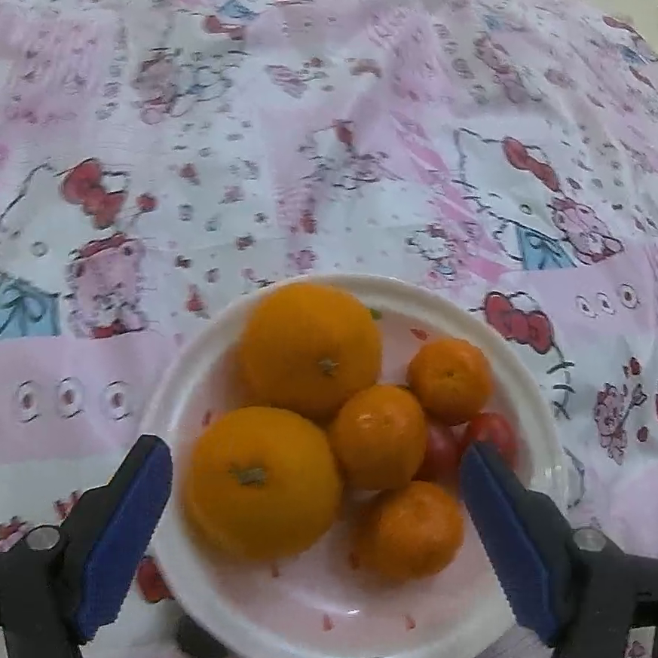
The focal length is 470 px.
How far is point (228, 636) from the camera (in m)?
0.14
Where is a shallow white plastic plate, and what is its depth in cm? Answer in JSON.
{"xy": [305, 617], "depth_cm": 16.9}
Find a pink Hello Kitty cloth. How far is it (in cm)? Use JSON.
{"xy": [138, 120], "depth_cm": 29.6}
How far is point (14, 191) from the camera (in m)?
0.24
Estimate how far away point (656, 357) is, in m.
0.26
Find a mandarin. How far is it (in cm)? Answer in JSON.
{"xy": [264, 481], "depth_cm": 15.6}
